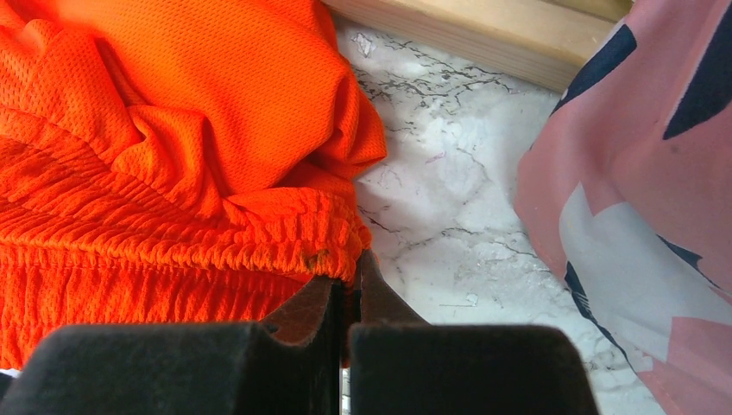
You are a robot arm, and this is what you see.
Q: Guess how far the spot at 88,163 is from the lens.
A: I'd say 5.6 in.
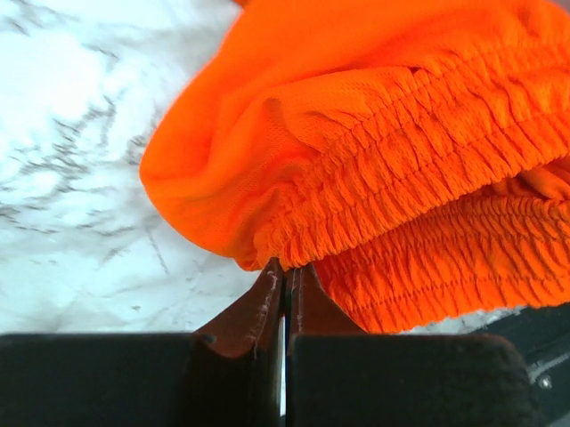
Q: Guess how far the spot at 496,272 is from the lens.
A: I'd say 5.8 in.
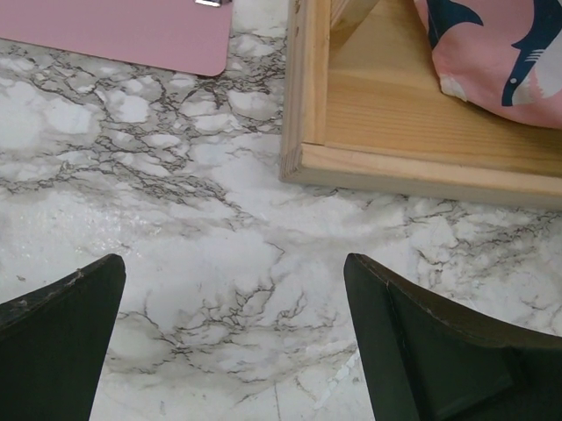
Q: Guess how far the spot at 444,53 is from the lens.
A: I'd say 12.9 in.
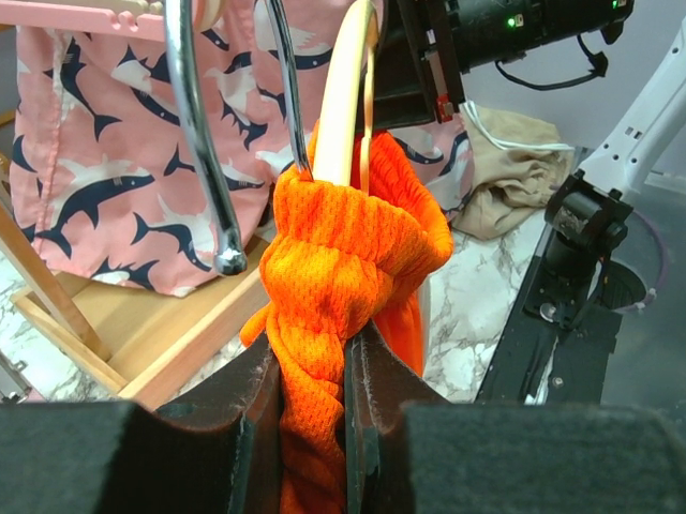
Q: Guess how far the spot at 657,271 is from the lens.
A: I'd say 25.0 in.
